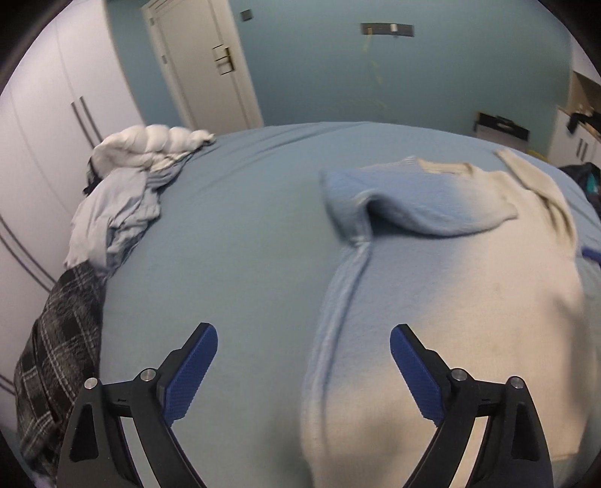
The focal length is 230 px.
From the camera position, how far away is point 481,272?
0.926ft

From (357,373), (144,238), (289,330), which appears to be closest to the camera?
(357,373)

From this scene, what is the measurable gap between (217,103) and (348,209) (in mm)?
1946

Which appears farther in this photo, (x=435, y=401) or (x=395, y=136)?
(x=395, y=136)

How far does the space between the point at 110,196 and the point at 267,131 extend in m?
0.602

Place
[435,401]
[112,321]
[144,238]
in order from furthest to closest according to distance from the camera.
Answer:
[144,238]
[112,321]
[435,401]

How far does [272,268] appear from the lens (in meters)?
0.371

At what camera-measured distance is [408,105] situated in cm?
117.8

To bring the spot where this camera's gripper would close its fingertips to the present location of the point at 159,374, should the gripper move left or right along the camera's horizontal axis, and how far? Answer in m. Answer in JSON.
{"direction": "left", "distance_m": 0.053}

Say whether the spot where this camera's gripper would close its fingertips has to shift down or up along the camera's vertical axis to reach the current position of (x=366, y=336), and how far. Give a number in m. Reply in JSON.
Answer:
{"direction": "down", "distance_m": 0.065}

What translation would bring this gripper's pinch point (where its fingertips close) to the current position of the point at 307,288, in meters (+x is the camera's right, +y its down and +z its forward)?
(0.008, 0.011, 0.206)

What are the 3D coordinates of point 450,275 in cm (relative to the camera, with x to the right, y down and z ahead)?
(22.1, 2.8, 29.4)

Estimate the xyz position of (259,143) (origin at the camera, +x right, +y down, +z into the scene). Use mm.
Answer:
(-145, -388, 717)

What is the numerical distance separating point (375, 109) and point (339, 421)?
65.95 inches

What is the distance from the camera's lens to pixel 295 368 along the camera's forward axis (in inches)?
10.49

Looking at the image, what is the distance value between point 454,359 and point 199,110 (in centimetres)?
236.2

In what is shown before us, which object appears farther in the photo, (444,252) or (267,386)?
(444,252)

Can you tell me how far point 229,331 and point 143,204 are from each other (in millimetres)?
481

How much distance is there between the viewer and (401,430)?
0.614ft

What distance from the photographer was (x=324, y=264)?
1.171ft

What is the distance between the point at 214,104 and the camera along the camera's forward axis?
5.242ft

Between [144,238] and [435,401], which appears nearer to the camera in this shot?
[435,401]

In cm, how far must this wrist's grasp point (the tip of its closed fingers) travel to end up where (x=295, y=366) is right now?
17.3

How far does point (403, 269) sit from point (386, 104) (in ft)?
4.760

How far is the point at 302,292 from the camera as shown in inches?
13.11

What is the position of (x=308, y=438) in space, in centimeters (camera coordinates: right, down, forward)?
(0.7, 21.0, 20.7)

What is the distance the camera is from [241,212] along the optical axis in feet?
1.582
